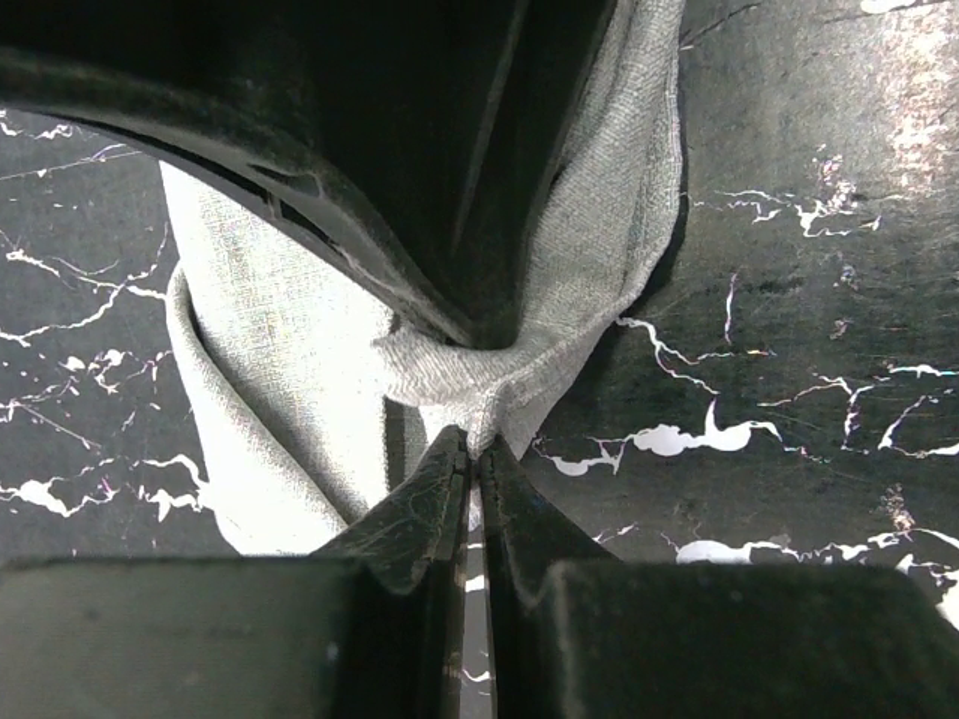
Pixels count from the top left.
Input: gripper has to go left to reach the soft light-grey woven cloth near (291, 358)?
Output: Yes
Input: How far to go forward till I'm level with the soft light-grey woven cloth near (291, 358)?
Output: 39 mm
